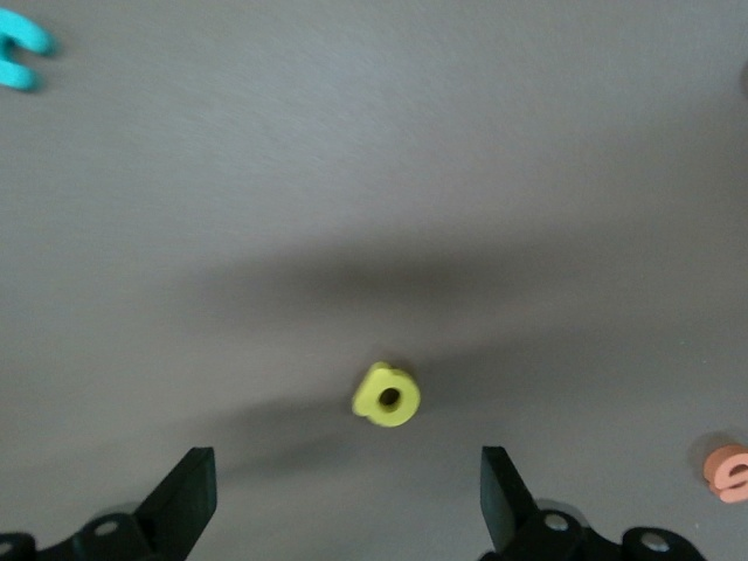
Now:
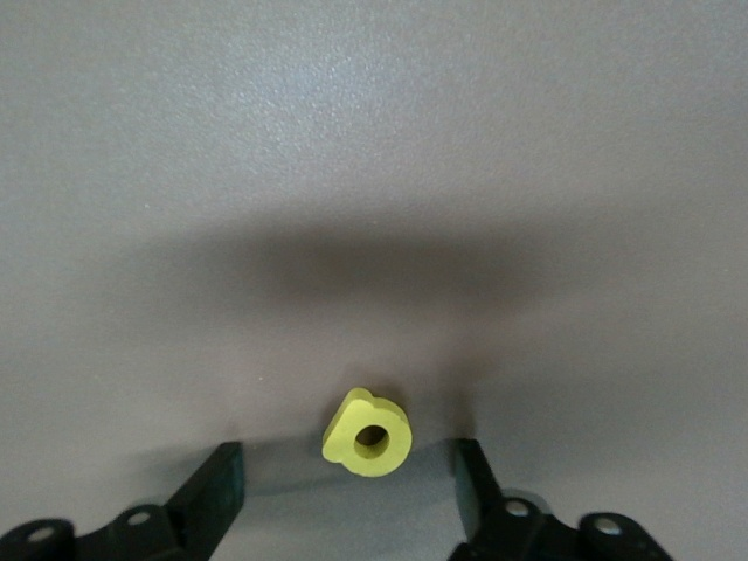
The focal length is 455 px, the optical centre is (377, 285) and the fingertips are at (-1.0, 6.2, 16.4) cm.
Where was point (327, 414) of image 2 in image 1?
[357, 380]
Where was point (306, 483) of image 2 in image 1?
[340, 433]
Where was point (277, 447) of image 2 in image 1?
[319, 405]
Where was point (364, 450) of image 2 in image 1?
[384, 406]
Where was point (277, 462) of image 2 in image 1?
[319, 416]
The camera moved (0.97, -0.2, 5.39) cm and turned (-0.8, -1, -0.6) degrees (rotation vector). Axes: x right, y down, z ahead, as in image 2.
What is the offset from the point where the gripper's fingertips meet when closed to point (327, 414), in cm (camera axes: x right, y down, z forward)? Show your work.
In image 1: (357, 380)
Lens distortion: small
Corrected for the turn = (357, 380) rotated by (0.8, 1, 0.6) degrees = (364, 373)
Parallax in y = 373 − 414 = -41 px
Pixels from centre = 373 − 285 = 88 px
Depth = (focal length × move down − pixels from centre × move ahead) ÷ parallax = (455 × (-0.2) − 88 × 5.39) ÷ (-41) = (-91 − 474.32) ÷ (-41) = -565.32 ÷ (-41) = 13.8 cm
Right of the camera = (x − centre x) × depth ÷ focal length = (327 − 377) × 13.8 ÷ 455 = -1.5 cm
Down from the camera = (y − centre y) × depth ÷ focal length = (414 − 285) × 13.8 ÷ 455 = 3.9 cm
From the fingertips = (right, down, depth) − fingertips = (-1.5, 3.9, 13.8) − (-1.0, 6.2, 16.4) = (-0.5, -2.3, -2.6) cm
Between the fingers? no
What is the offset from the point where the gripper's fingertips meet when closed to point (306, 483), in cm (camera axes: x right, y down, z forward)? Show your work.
In image 1: (340, 433)
Lens distortion: small
Corrected for the turn = (340, 433) rotated by (0.8, 1, 0.6) degrees = (347, 425)
Parallax in y = 425 − 483 = -58 px
Pixels from centre = 425 − 285 = 140 px
Depth = (focal length × move down − pixels from centre × move ahead) ÷ parallax = (455 × (-0.2) − 140 × 5.39) ÷ (-58) = (-91 − 754.6) ÷ (-58) = -845.6 ÷ (-58) = 14.6 cm
Right of the camera = (x − centre x) × depth ÷ focal length = (306 − 377) × 14.6 ÷ 455 = -2.3 cm
Down from the camera = (y − centre y) × depth ÷ focal length = (483 − 285) × 14.6 ÷ 455 = 6.4 cm
From the fingertips = (right, down, depth) − fingertips = (-2.3, 6.4, 14.6) − (-1.0, 6.2, 16.4) = (-1.3, 0.2, -1.8) cm
Between the fingers? yes
